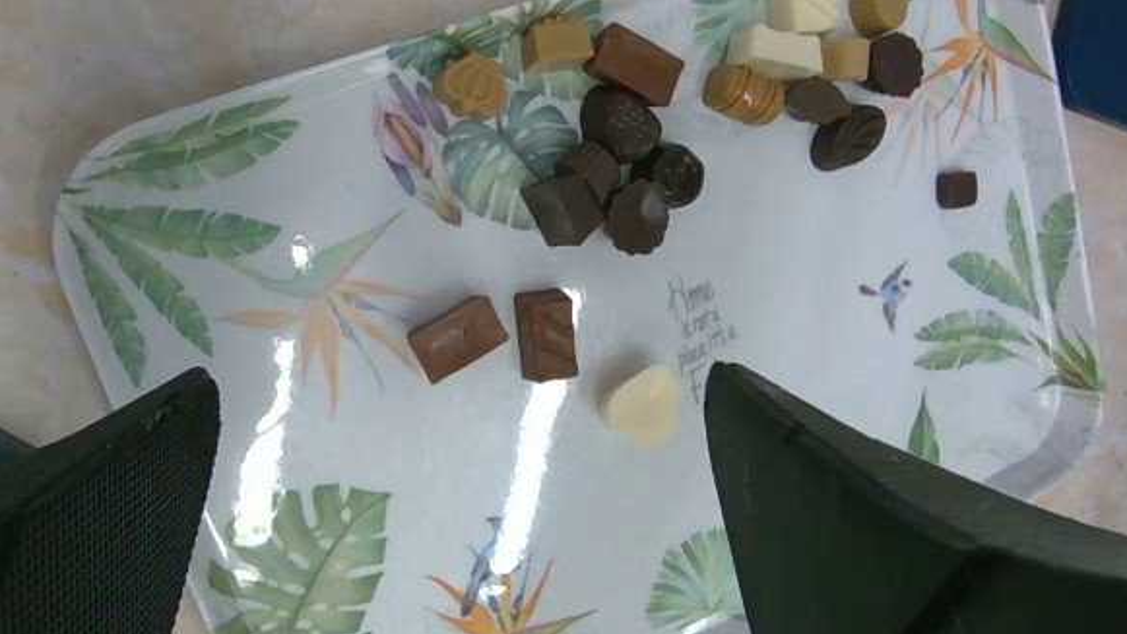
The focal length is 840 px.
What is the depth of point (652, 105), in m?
0.342
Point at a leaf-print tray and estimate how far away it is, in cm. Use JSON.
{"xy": [462, 572], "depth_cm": 35.2}
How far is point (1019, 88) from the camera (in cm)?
41.1
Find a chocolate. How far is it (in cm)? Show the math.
Location: (547, 355)
Opposite edges: (541, 292), (551, 379)
Apparent size = sqrt((551 - 541)^2 + (379 - 292)^2) = 88 px
True size ≈ 3.6 cm
Depth = focal length * true size / apparent size = 840 * 3.6 / 88 = 34.4 cm
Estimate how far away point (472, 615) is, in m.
0.355
